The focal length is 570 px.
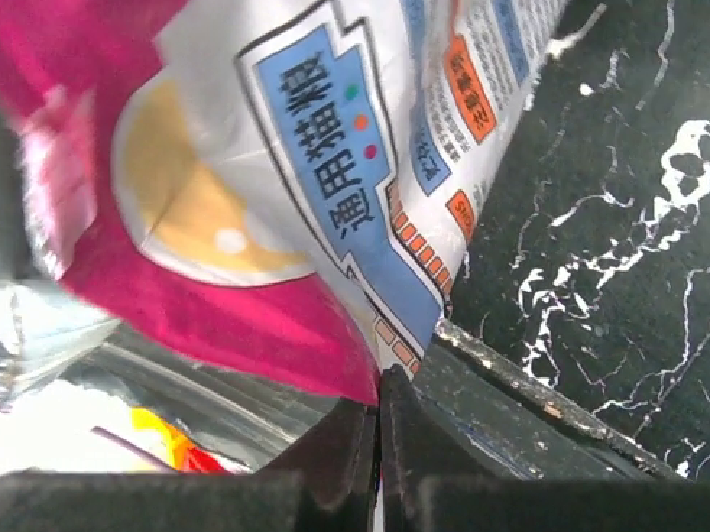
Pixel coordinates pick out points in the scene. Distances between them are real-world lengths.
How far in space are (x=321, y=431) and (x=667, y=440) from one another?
12.73 inches

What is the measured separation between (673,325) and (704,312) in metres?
0.020

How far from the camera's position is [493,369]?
1.381 ft

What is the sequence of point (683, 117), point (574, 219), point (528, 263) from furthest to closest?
point (528, 263) → point (574, 219) → point (683, 117)

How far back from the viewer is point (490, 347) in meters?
0.412

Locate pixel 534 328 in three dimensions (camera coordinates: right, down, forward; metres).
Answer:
(0.121, 0.042, 0.375)

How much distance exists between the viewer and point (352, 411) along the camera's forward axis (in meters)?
0.106

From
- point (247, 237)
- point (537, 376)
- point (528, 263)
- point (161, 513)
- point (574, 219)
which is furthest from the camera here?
point (537, 376)

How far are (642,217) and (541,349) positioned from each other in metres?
0.121

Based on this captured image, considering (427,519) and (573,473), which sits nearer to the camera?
(427,519)

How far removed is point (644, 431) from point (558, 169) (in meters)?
0.177

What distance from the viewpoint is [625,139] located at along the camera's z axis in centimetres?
28.3

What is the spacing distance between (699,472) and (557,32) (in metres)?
0.271

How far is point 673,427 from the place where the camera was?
32.9cm

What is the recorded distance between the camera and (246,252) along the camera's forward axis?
0.438 ft

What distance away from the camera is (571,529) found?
0.100 ft

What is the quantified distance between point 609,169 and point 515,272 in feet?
0.314

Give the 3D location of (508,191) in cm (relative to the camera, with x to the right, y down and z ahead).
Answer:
(9.4, -4.5, 34.5)

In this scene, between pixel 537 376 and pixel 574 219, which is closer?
pixel 574 219

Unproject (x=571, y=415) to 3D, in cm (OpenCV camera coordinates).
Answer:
(15.2, 10.5, 38.4)

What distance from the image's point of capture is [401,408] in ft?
0.352

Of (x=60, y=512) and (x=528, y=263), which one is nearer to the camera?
(x=60, y=512)

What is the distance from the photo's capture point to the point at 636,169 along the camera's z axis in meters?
0.285
